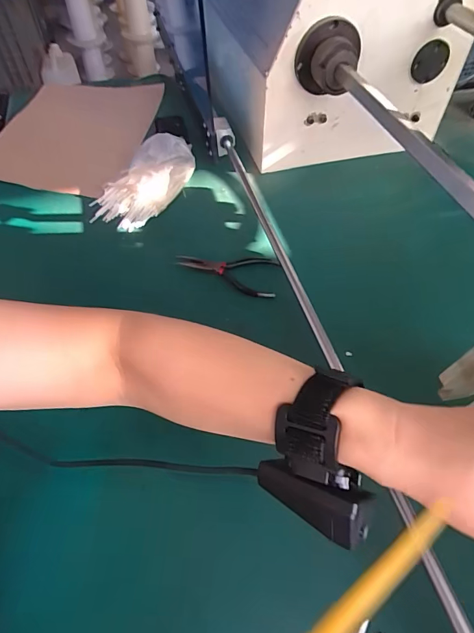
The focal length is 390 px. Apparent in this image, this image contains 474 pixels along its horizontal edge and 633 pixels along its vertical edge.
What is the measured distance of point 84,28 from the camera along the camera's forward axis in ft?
6.841

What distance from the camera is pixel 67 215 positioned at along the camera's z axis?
0.567 m

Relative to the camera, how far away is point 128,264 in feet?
1.704

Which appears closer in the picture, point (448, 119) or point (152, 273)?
point (152, 273)

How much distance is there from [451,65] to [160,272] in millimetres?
519

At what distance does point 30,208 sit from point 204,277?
0.294 metres

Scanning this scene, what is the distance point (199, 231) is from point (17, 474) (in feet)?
1.161

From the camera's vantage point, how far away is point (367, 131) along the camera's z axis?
627mm

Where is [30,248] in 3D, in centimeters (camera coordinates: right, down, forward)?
(-28.5, -9.3, 54.1)

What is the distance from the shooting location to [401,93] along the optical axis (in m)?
0.582

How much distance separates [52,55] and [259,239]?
229.0 centimetres

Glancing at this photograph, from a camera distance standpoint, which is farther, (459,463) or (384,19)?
(384,19)

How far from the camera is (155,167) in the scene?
0.590m

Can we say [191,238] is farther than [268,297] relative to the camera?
Yes

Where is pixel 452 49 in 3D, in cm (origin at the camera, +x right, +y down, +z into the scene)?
(30.4, -37.7, 55.4)

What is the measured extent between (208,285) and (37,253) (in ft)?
0.812

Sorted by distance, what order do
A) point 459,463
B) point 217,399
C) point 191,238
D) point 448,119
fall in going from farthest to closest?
1. point 448,119
2. point 191,238
3. point 217,399
4. point 459,463

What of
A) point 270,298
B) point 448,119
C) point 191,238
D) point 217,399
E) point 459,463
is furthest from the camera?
point 448,119

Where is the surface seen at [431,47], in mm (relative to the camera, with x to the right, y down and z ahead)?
(272, -376, 551)

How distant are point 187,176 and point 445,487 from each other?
1.796 feet

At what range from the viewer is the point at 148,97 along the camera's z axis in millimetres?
774

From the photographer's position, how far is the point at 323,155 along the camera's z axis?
63.7cm

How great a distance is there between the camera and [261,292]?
47.3cm
